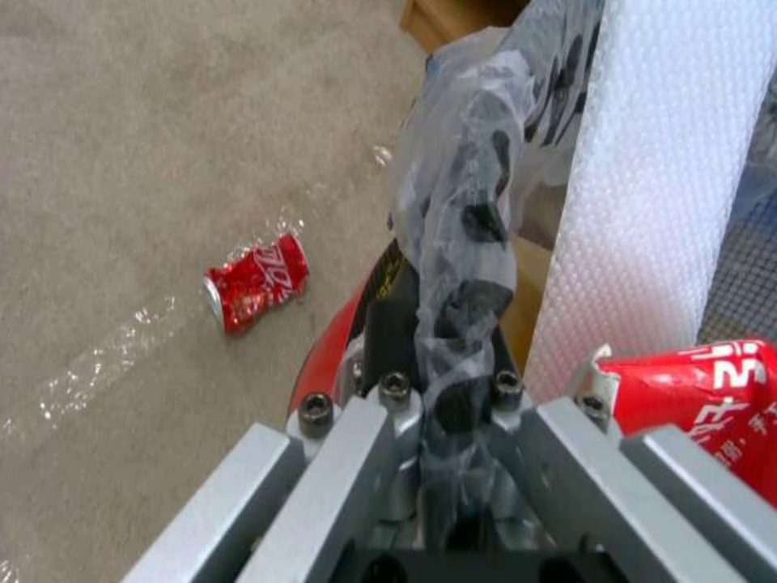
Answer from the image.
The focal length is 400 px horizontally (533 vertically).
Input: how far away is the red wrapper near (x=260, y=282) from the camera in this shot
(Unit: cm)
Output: 49.3 cm
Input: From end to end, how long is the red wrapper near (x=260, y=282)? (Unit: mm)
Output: 121 mm
